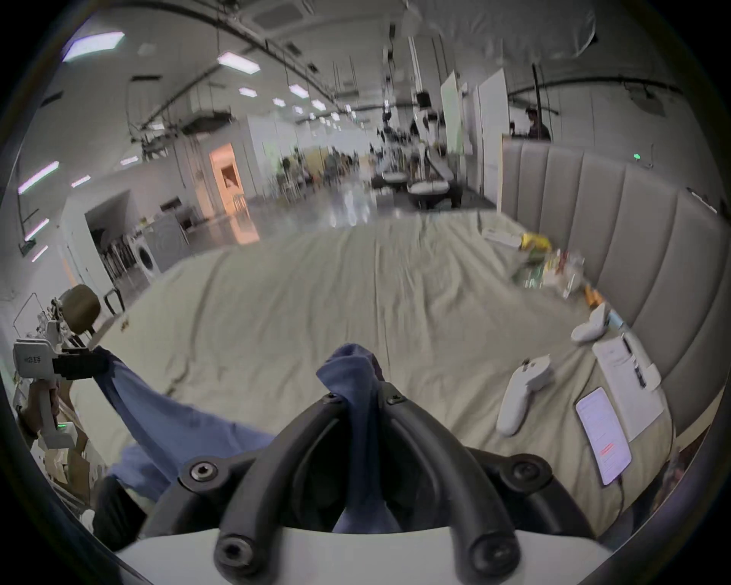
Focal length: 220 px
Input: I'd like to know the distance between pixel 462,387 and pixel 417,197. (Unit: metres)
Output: 2.670m
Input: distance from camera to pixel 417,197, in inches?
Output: 99.7in
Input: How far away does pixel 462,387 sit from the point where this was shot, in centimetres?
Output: 28.5cm
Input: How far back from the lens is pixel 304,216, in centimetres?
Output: 347.6cm
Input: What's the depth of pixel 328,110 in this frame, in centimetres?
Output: 523.4cm
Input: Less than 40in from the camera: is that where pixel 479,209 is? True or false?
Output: False
